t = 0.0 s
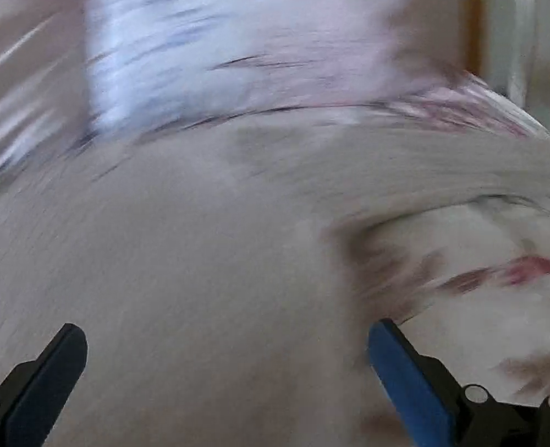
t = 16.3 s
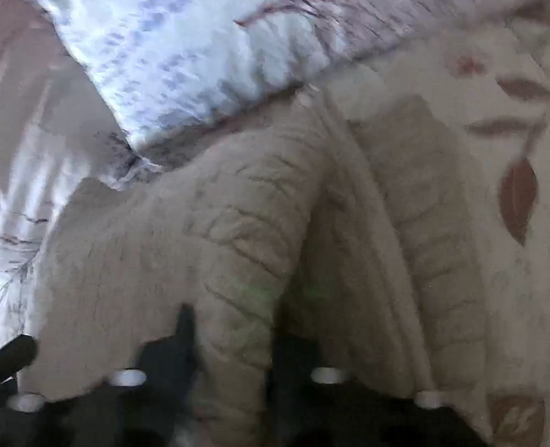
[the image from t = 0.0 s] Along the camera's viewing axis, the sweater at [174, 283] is 18.0 centimeters out.
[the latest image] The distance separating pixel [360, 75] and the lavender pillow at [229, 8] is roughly 8.8 centimeters.
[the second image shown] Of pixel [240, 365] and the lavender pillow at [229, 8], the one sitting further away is the lavender pillow at [229, 8].
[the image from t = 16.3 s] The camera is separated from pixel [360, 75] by 19.2 centimeters.
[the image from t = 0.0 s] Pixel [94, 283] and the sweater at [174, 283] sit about 5.6 centimeters from each other.
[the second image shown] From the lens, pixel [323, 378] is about 8.0 centimeters away.
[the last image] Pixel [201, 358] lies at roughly 9.0 centimeters from the camera.
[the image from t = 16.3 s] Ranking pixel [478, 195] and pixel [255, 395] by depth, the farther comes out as pixel [478, 195].
